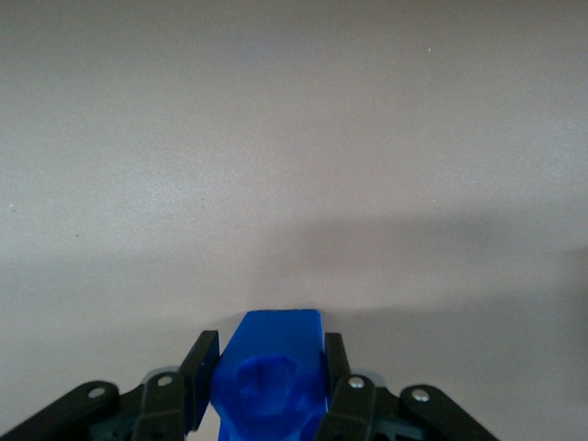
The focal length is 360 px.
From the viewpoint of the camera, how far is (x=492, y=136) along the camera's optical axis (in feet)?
0.678

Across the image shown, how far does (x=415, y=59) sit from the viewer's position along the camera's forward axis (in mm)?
207

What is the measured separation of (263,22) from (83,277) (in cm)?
19.1

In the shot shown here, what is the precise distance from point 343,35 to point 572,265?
0.630 ft

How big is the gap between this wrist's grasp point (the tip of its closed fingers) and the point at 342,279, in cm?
7.0

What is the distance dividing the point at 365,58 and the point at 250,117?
0.251 ft

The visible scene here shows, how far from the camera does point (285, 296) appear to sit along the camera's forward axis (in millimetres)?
214

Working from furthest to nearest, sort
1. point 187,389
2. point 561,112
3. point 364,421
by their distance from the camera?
point 561,112 → point 187,389 → point 364,421

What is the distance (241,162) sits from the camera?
21.3 cm

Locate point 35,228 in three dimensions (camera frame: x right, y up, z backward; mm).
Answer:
(-164, -5, -219)

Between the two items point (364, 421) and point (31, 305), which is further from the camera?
point (31, 305)

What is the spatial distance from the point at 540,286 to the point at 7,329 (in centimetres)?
32.8

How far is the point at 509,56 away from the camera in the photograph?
0.205m

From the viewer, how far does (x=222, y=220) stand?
214 mm

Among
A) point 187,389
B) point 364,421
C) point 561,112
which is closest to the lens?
point 364,421

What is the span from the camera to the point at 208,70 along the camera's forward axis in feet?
0.696

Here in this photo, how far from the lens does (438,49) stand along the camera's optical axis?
207mm

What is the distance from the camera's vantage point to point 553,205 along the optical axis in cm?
20.6

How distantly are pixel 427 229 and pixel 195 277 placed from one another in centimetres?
14.3

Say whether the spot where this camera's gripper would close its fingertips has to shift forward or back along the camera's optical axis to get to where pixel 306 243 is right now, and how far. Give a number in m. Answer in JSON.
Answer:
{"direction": "forward", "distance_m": 0.058}

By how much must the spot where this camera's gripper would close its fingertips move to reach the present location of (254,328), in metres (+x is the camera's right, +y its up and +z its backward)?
(-0.013, -0.002, -0.026)

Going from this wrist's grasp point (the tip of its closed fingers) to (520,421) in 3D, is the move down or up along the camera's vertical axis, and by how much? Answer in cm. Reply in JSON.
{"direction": "down", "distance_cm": 6.7}

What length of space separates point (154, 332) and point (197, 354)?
0.354 feet

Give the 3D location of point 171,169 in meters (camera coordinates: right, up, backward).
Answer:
(-0.077, 0.031, -0.215)

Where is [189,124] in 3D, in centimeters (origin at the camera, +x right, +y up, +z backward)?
(-6.6, 5.8, -21.4)

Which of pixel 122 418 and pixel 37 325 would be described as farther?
pixel 37 325

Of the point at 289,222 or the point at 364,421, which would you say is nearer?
the point at 364,421
